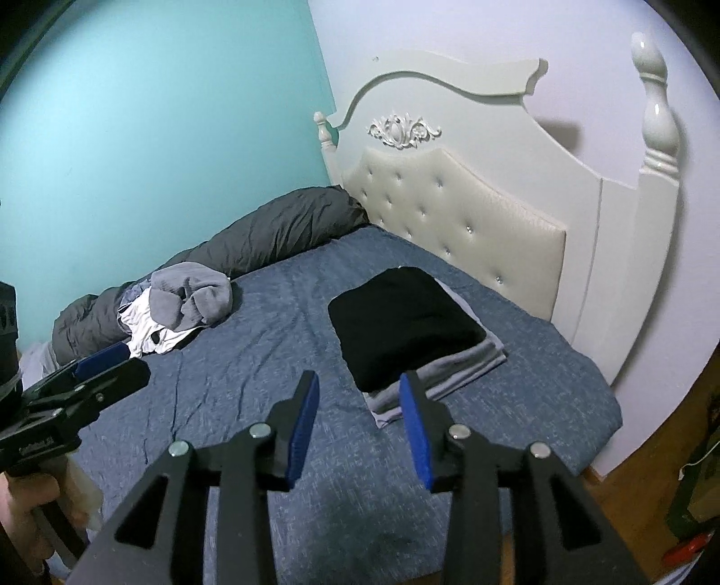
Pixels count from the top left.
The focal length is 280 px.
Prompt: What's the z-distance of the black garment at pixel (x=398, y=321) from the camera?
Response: 476 millimeters

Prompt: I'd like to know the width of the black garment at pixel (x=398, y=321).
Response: 221 millimeters

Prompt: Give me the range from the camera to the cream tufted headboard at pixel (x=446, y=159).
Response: 572 millimeters

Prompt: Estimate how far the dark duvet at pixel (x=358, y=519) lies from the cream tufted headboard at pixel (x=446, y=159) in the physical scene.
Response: 745 millimeters

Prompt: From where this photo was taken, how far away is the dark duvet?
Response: 329 millimeters

